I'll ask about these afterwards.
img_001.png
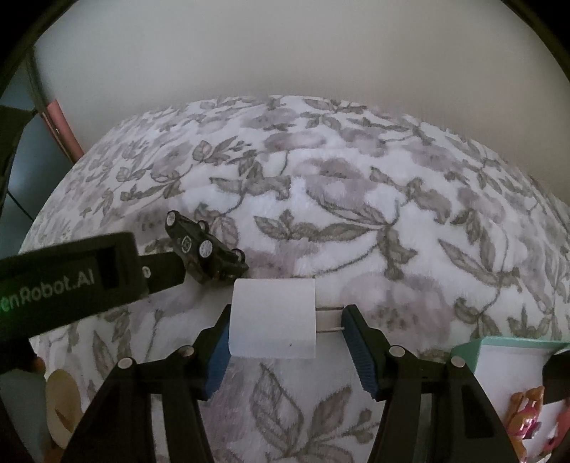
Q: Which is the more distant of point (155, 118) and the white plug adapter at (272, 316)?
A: point (155, 118)
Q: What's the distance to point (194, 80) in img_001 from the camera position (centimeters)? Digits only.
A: 32.9
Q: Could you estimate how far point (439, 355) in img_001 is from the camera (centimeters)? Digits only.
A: 9.9
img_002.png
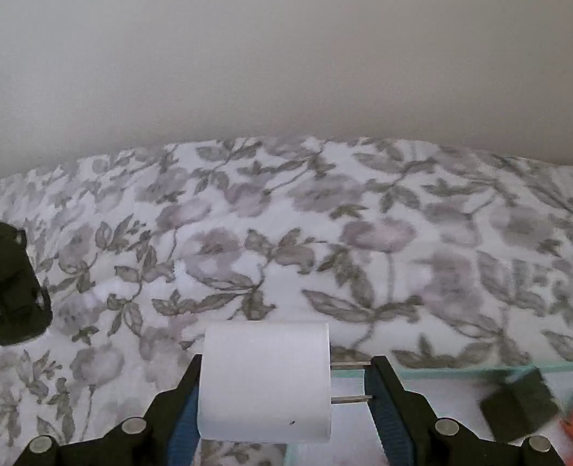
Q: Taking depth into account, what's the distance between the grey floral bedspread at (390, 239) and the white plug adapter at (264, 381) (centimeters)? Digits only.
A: 22.7
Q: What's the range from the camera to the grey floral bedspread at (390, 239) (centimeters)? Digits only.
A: 29.4
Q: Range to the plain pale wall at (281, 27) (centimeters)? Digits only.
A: 35.2
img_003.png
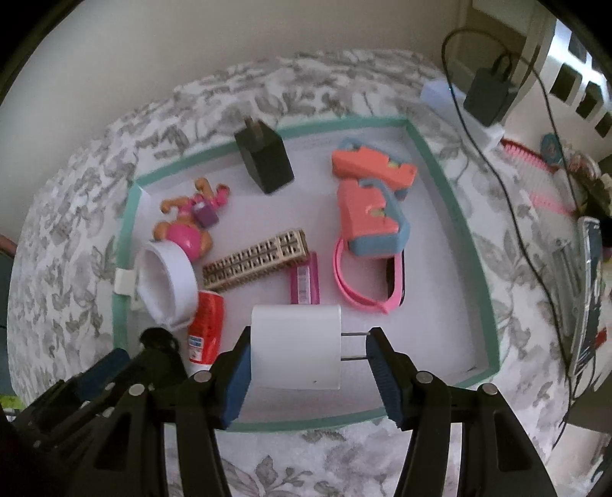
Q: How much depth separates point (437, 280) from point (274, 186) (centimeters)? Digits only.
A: 2.8
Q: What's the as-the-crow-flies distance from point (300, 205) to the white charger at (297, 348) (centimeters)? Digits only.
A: 12.6
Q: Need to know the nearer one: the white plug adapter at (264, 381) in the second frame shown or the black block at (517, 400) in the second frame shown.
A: white plug adapter
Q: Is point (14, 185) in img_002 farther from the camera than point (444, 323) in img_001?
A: yes
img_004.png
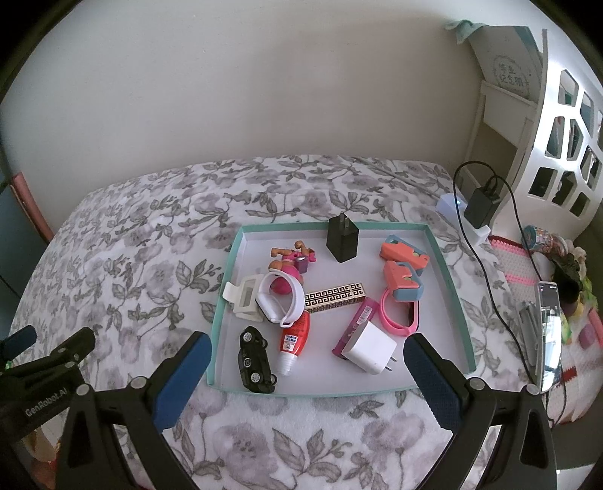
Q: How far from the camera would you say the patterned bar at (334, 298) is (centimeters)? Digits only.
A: 26.8
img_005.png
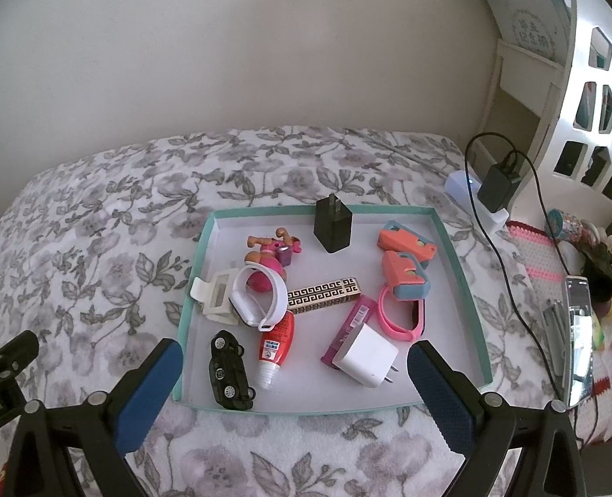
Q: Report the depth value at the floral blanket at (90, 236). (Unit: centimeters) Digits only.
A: 34.7
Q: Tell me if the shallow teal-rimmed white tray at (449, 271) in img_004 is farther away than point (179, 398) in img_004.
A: yes
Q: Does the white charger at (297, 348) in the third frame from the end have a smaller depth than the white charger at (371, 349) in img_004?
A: yes
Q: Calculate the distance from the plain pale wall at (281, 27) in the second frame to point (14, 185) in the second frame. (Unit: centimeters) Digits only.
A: 62.9
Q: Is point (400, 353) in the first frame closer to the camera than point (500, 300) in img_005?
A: yes
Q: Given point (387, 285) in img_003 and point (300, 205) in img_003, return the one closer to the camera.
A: point (387, 285) in img_003
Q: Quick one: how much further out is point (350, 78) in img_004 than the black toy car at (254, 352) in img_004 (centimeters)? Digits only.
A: 18.4
